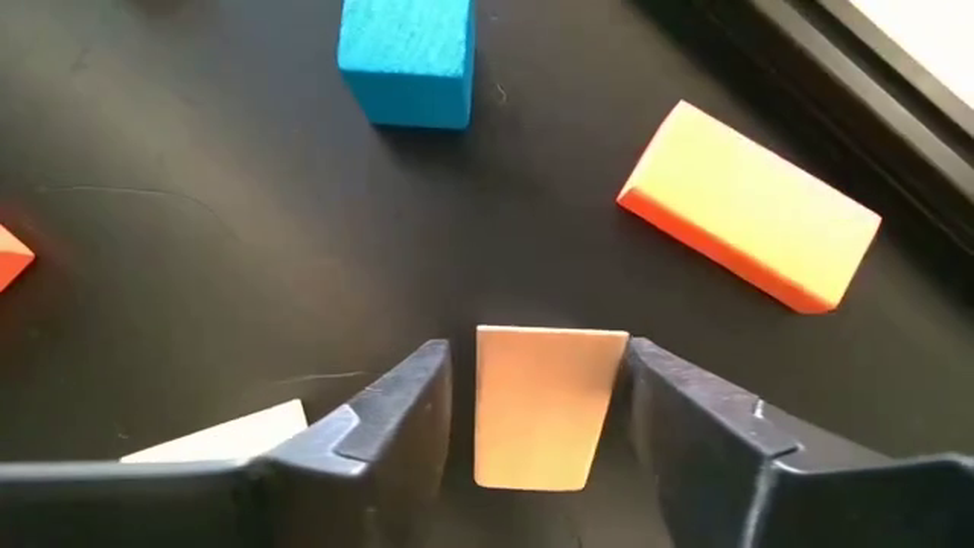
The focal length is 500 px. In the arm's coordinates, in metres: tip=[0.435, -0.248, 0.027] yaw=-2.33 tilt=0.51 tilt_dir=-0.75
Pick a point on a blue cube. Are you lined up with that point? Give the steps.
Blue cube: pixel (404, 37)
Where the gripper would land: (544, 360)
Offset right in the picture ≈ -0.030 m
Offset up in the picture ≈ 0.069 m
Picture right, in the arm's axes = (cos(yaw), sin(yaw)) = (cos(-2.33), sin(-2.33)) = (-0.688, -0.725)
Picture up, in the arm's axes = (-sin(yaw), cos(yaw)) = (0.725, -0.688)
Move = offset right × picture right + offset up × picture up = -0.030 × (-0.688, -0.725) + 0.069 × (0.725, -0.688) = (0.071, -0.026) m
New position = tip + move = (0.435, -0.248) + (0.071, -0.026) = (0.506, -0.274) m
Distance to move = √(0.071² + (-0.026)²) = 0.076 m
Lined up (within 0.02 m)? 0.076 ≥ 0.02, so no
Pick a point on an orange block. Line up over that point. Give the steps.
Orange block: pixel (716, 189)
Where the gripper would land: (544, 360)
Offset right in the picture ≈ 0.044 m
Offset up in the picture ≈ 0.041 m
Picture right, in the arm's axes = (cos(yaw), sin(yaw)) = (cos(-2.33), sin(-2.33)) = (-0.688, -0.725)
Picture up, in the arm's axes = (-sin(yaw), cos(yaw)) = (0.725, -0.688)
Move = offset right × picture right + offset up × picture up = 0.044 × (-0.688, -0.725) + 0.041 × (0.725, -0.688) = (-0.001, -0.060) m
New position = tip + move = (0.435, -0.248) + (-0.001, -0.060) = (0.434, -0.308) m
Distance to move = √((-0.001)² + (-0.060)²) = 0.060 m
Already lined up (within 0.02 m)? 0.060 ≥ 0.02, so no
